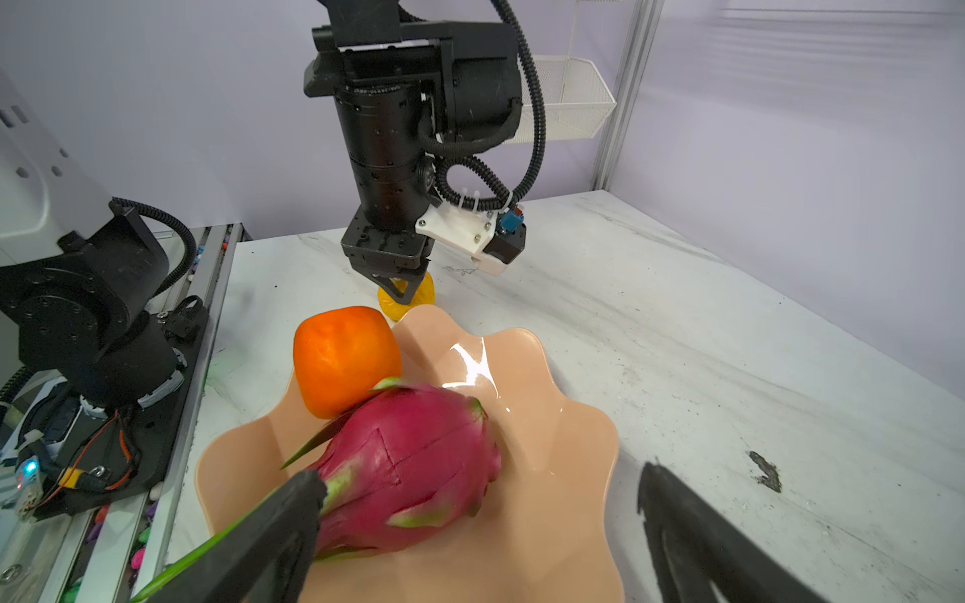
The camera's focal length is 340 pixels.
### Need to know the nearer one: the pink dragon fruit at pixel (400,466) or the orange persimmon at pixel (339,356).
The pink dragon fruit

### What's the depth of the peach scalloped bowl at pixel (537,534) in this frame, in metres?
0.217 metres

